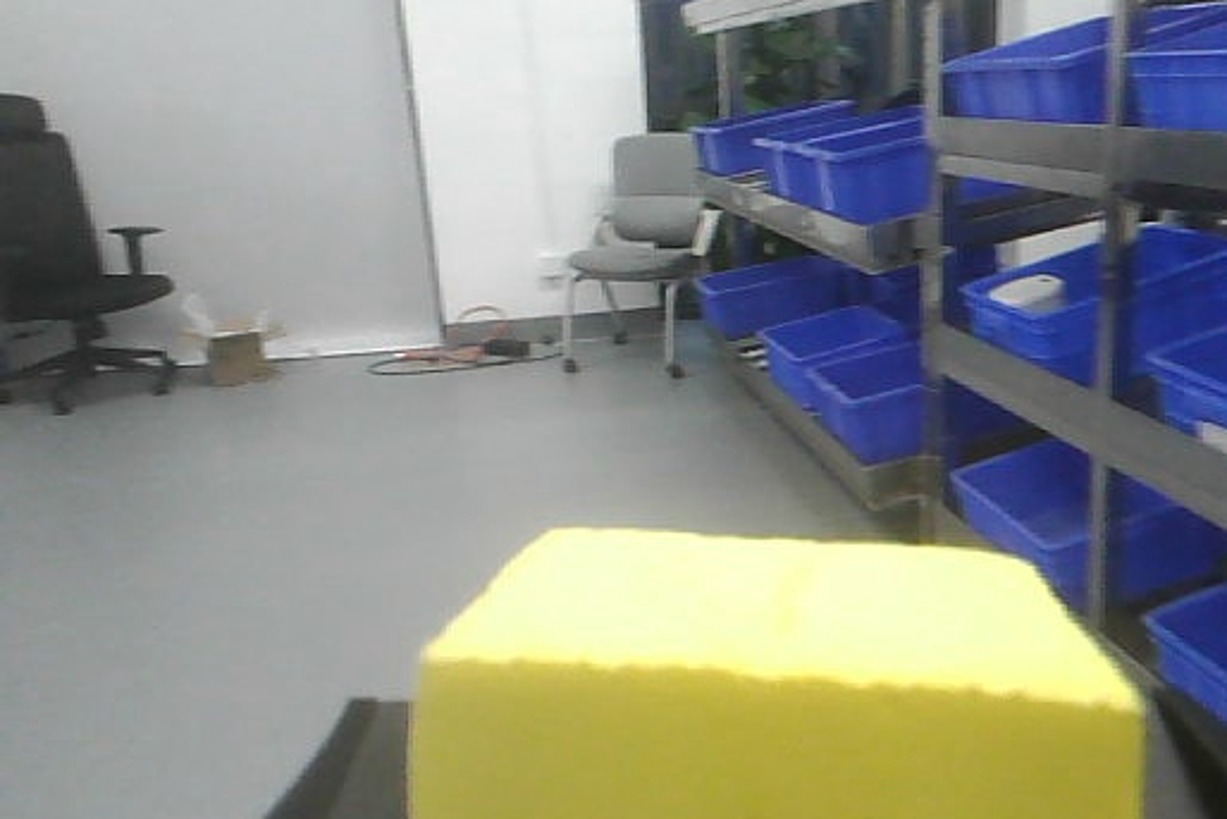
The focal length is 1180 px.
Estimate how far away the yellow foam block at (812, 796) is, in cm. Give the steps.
Physical size ~ 4.9 cm
Edges: (409, 796), (1142, 796)
Size in the image = 1142 - 409 = 733 px
Depth = focal length * physical size / size in the image = 1180 * 4.9 / 733 = 7.9 cm
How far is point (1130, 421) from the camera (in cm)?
176.8
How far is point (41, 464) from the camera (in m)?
3.46
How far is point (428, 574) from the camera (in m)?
2.63
